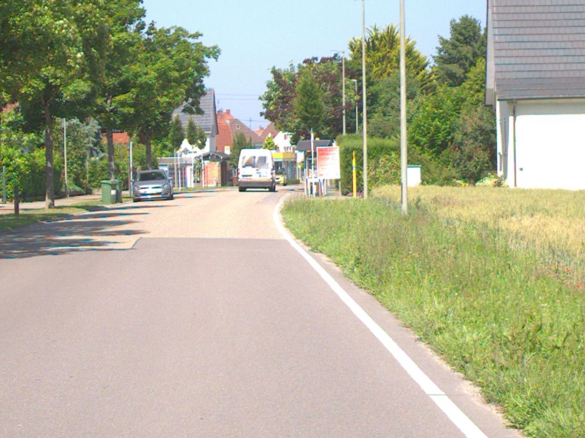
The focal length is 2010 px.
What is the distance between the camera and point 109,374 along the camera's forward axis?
565 inches

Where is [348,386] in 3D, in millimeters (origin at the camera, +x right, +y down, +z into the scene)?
(381, 1135, 13757)

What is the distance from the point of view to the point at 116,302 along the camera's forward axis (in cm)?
2153

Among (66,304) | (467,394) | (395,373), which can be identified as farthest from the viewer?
(66,304)

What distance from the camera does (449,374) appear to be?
14583mm

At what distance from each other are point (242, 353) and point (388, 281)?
8.02 m

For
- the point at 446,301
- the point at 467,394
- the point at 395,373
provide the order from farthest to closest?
the point at 446,301 → the point at 395,373 → the point at 467,394

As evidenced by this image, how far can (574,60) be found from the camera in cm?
7954

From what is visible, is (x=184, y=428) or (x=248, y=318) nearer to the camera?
(x=184, y=428)

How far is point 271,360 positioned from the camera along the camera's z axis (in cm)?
1539

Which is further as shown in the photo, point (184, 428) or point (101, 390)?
point (101, 390)

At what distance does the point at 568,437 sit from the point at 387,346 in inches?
238

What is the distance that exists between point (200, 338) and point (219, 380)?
3.39m

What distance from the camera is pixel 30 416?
39.3 ft

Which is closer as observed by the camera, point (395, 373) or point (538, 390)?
point (538, 390)

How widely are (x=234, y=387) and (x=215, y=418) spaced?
1554mm

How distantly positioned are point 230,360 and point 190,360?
31 centimetres

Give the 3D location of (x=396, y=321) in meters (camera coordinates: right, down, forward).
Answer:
(0.99, 0.96, 19.15)

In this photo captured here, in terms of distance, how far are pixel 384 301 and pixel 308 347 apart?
5.54 metres

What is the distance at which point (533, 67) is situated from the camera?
79.4 metres

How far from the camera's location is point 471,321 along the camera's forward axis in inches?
671

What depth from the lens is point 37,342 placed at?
1681cm

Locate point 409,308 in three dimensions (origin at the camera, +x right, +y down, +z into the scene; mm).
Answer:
(1191, 901, 20573)
